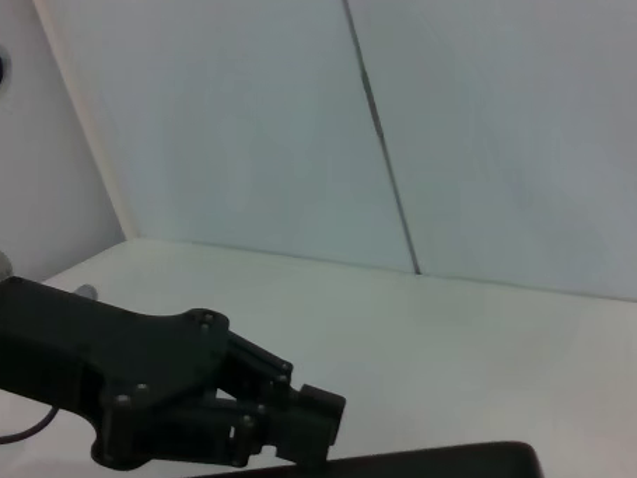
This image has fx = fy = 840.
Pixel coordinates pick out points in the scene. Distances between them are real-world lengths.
the point at 287,321 → the point at 35,436 length:
20.1cm
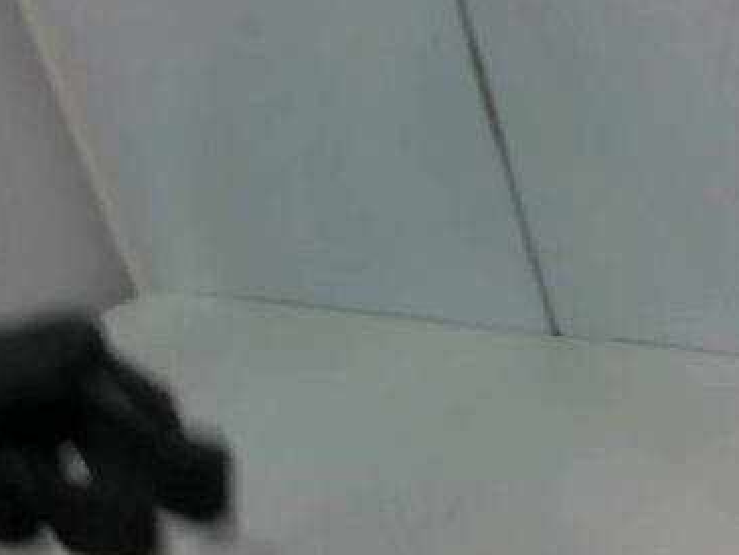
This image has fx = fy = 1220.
the point at 298,9 → the point at 663,9 length:
23.5cm
